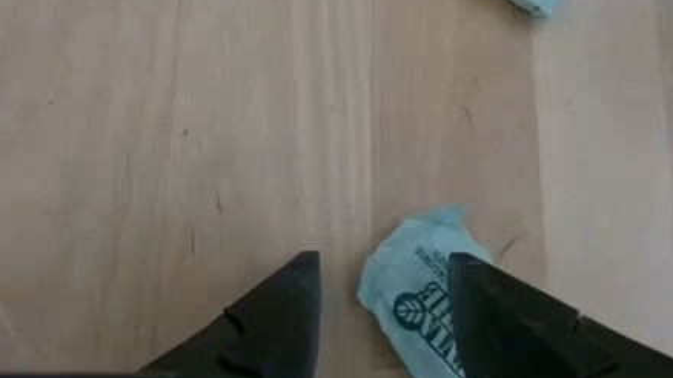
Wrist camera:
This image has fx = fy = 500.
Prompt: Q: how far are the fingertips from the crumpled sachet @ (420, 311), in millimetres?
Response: 14

